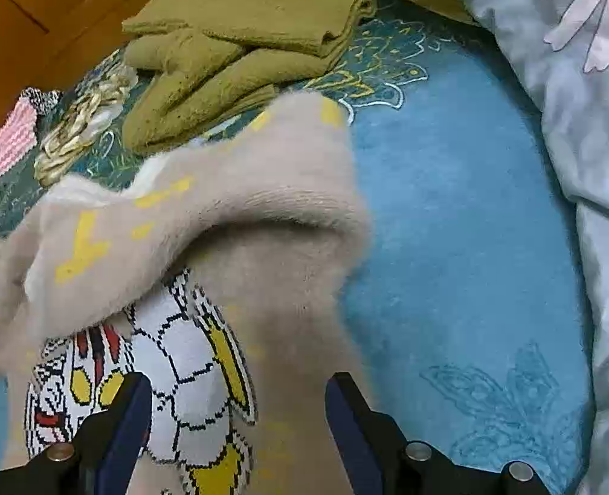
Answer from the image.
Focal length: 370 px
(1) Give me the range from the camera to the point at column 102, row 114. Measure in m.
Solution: I'd say 0.41 m.
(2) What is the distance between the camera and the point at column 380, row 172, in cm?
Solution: 24 cm, roughly.
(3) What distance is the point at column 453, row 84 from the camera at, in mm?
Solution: Roughly 259 mm.
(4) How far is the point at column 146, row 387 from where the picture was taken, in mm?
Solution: Roughly 100 mm.
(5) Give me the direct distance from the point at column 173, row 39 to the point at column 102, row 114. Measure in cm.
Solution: Roughly 16 cm in a straight line.
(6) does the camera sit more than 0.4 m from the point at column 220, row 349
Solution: no
